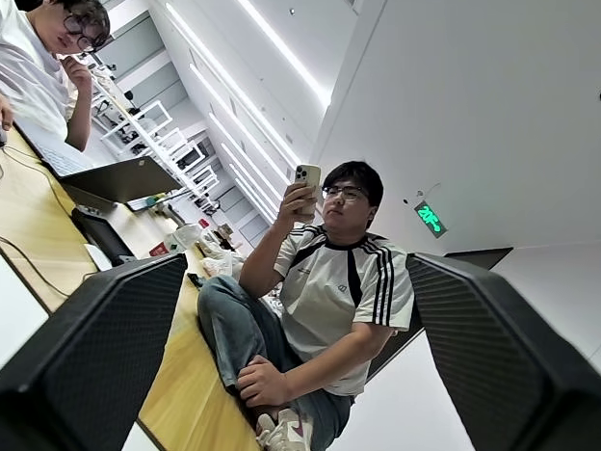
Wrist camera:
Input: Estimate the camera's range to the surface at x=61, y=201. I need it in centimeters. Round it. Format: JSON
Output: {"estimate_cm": 67}
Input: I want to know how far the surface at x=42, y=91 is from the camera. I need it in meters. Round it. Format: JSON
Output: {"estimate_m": 0.98}
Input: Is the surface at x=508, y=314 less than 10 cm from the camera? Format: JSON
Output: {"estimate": true}
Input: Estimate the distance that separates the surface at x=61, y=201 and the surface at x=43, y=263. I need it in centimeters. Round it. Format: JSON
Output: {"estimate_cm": 27}
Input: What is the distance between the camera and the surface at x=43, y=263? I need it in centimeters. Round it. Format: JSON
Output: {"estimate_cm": 47}
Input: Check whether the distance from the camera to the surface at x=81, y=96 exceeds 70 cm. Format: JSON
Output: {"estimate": true}
